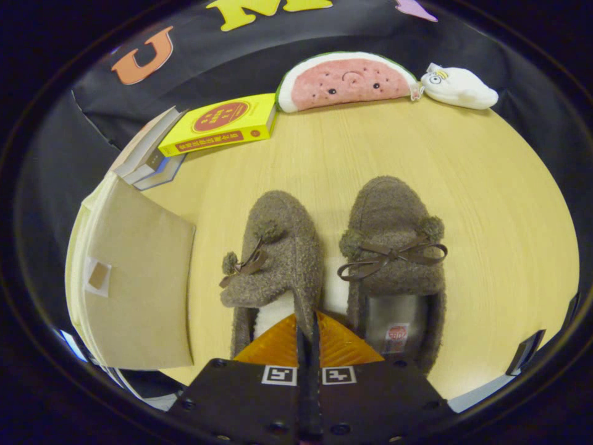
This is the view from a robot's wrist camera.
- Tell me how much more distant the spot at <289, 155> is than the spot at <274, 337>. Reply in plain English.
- About 20.9cm further away.
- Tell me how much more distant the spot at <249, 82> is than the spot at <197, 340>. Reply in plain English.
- About 31.9cm further away.
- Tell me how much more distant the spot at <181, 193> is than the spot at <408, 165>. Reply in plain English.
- About 11.0cm further away.
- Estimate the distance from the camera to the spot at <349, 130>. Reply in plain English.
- Estimated at 30.8cm.
